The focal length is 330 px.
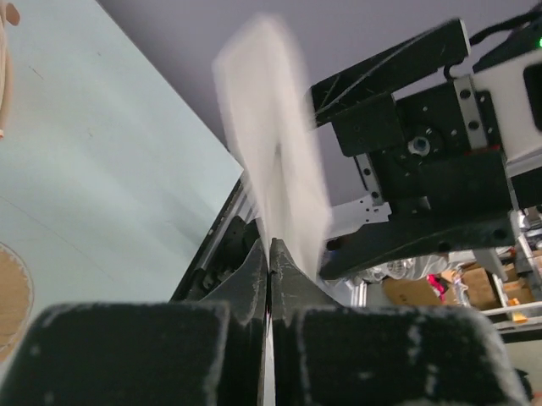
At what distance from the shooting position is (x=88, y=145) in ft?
1.762

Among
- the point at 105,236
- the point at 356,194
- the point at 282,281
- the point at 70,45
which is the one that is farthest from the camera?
the point at 356,194

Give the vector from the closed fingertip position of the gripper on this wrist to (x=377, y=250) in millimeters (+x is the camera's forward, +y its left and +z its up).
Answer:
(71, -71, -13)

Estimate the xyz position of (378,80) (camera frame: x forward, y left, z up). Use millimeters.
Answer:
(210, -66, 80)

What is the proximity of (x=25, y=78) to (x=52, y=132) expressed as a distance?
0.092m

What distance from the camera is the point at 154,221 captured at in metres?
0.583

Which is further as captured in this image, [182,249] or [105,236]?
[182,249]

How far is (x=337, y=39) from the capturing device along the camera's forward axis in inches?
26.44

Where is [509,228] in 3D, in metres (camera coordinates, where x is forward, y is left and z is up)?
(0.204, -0.147, -0.014)

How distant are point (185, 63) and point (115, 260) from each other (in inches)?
19.69

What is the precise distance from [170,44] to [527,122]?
29.46 inches

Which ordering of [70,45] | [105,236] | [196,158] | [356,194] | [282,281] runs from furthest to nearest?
[356,194]
[196,158]
[70,45]
[105,236]
[282,281]

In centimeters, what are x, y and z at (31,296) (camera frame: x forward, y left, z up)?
(40.2, 29.7, -11.2)

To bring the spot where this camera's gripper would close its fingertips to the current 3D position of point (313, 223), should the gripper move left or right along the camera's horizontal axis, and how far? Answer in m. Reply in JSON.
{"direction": "right", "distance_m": 0.022}

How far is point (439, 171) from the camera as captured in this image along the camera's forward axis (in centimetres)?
22.3

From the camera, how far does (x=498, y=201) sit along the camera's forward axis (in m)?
0.209

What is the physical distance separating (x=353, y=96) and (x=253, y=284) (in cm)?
17.2

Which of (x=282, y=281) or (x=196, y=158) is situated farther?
(x=196, y=158)

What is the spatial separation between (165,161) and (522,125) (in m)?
0.584

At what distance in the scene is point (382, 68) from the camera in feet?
0.674

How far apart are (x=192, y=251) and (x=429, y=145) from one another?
491 mm

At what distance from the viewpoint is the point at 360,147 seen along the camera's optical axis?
0.816 ft

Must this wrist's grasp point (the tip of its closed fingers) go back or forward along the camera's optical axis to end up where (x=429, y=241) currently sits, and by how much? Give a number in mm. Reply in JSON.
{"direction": "forward", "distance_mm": 69}

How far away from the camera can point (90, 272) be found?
1.532 feet

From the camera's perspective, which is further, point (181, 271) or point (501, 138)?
point (181, 271)

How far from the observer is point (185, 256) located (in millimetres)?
608

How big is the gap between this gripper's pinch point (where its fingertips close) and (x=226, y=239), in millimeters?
545
